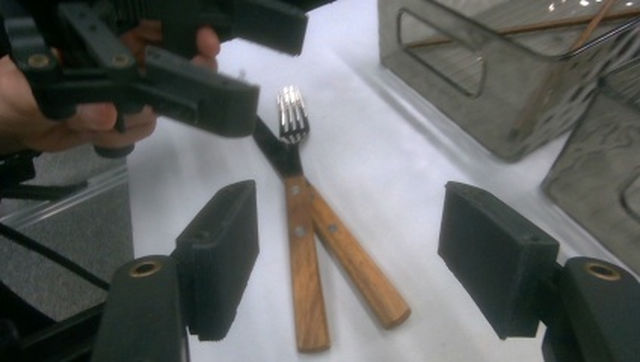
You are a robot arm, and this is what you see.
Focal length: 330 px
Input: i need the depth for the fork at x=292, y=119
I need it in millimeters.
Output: Somewhere near 264 millimeters.
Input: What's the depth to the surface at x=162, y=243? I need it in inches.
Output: I'd say 8.5 inches.
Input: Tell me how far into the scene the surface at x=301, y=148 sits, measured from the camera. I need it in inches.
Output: That's 9.7 inches.
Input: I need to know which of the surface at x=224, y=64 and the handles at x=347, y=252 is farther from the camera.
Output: I'd go with the surface at x=224, y=64.
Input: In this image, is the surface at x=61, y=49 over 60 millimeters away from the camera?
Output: yes
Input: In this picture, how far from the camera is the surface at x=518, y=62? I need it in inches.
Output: The depth is 6.4 inches.
